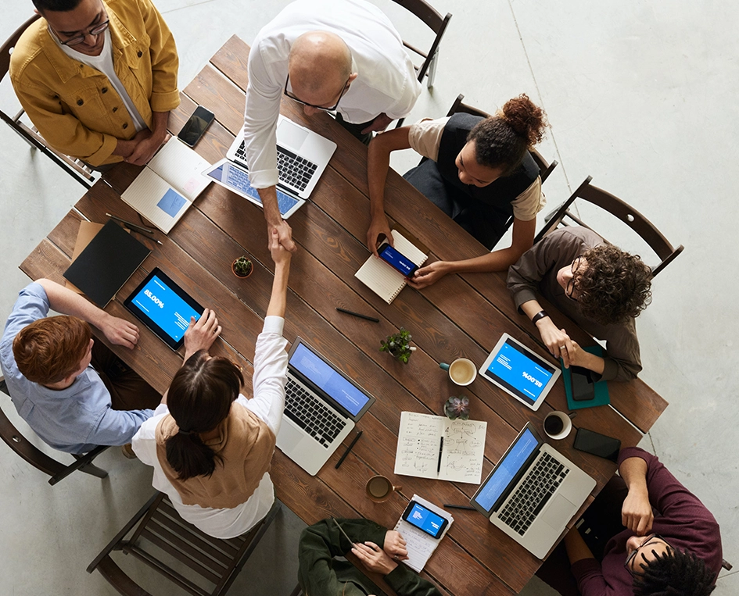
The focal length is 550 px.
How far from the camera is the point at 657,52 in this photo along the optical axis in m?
3.44

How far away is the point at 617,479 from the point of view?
2.35m

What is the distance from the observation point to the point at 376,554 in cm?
195

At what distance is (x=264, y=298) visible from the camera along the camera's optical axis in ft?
7.02

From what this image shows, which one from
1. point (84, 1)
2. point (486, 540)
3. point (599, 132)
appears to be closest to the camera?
point (84, 1)

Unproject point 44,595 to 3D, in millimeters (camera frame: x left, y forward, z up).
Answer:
(1586, 2682, -1452)

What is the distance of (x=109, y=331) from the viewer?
81.0 inches

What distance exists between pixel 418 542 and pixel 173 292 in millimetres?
1312

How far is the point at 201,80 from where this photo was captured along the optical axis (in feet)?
7.48

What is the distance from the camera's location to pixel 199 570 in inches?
84.7

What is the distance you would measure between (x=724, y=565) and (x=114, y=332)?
2511 mm

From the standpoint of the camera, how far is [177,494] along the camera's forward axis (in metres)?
1.78

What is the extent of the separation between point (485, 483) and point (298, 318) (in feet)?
3.09

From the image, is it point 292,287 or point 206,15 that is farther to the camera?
point 206,15

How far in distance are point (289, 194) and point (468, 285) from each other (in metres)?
0.81

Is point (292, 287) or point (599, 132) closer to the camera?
point (292, 287)

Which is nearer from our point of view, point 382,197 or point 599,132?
point 382,197

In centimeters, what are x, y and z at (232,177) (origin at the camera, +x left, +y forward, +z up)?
(55, 221, 48)

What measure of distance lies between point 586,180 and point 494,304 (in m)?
0.64

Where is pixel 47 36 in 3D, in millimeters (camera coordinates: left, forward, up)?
(1065, 1818, 866)

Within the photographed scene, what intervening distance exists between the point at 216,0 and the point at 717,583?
14.2 feet

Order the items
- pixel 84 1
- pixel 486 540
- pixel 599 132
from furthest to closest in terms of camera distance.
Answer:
pixel 599 132
pixel 486 540
pixel 84 1

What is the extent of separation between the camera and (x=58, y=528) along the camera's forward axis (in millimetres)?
2756
